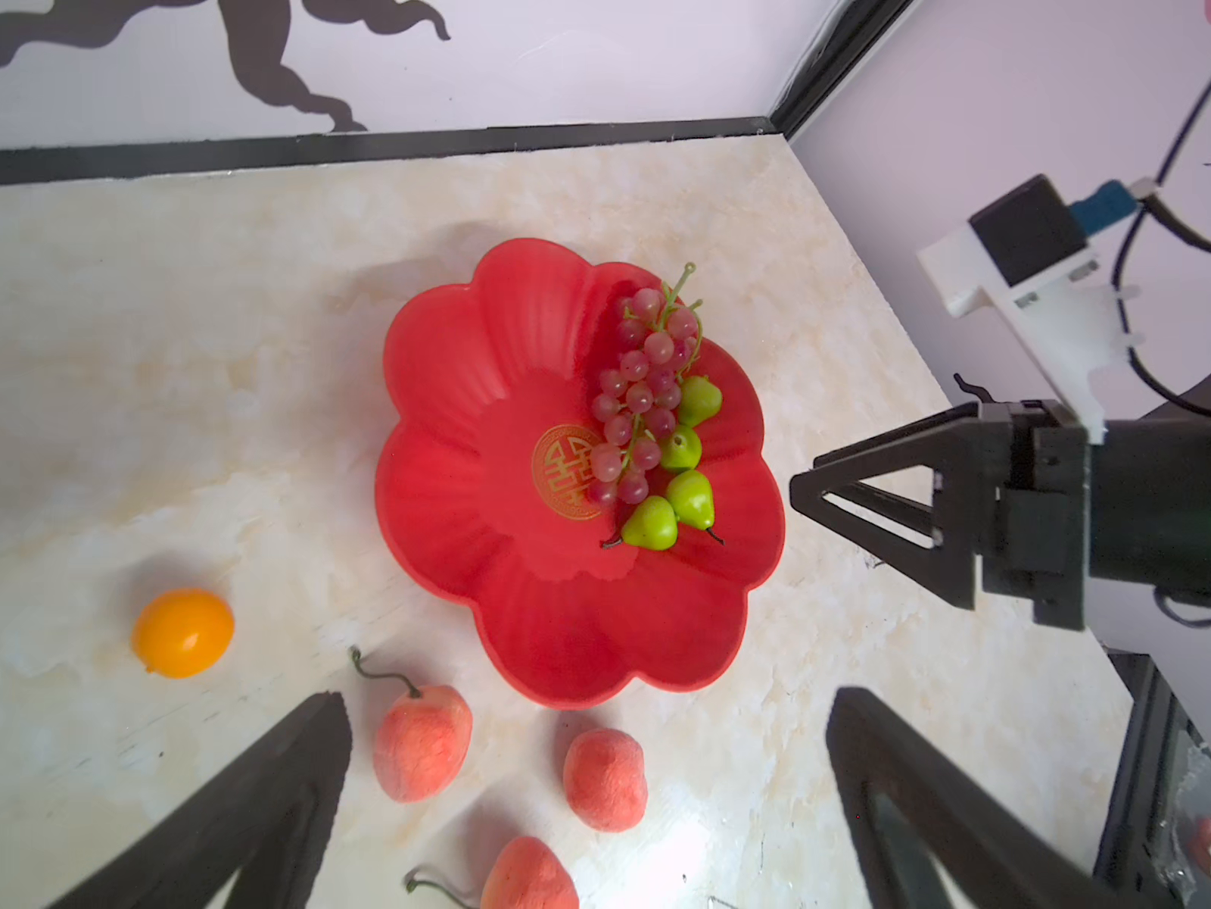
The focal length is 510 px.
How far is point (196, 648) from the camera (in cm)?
19.7
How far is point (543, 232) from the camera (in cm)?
39.2
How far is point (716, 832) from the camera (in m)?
0.29
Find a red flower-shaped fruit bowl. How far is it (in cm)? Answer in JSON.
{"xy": [464, 395], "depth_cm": 29.7}
